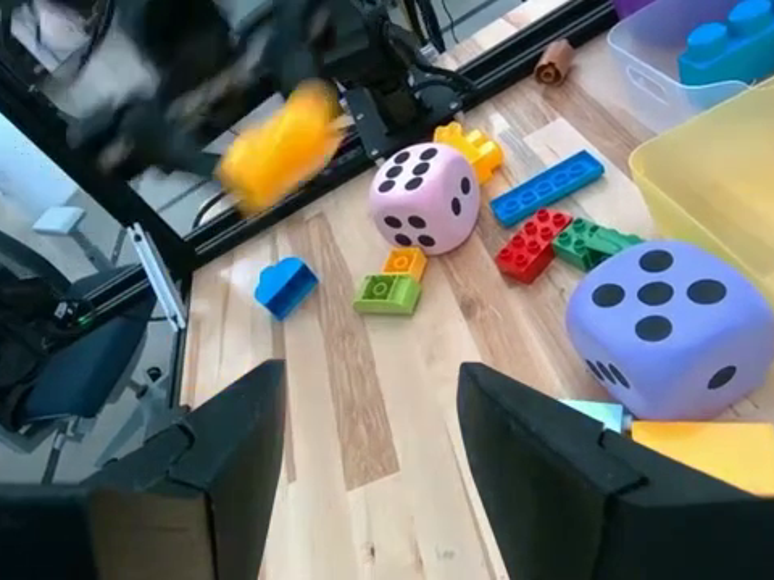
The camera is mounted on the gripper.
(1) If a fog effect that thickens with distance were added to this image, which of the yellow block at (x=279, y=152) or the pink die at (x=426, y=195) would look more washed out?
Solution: The pink die
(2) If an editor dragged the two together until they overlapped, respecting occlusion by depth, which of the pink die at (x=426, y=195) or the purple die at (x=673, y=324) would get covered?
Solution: The pink die
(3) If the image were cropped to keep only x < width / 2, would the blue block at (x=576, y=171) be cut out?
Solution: Yes
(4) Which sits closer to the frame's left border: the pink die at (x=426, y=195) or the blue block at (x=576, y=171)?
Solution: The pink die
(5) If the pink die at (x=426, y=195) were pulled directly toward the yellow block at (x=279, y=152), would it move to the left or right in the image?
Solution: Left
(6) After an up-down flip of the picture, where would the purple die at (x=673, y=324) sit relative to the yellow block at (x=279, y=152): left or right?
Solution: Right
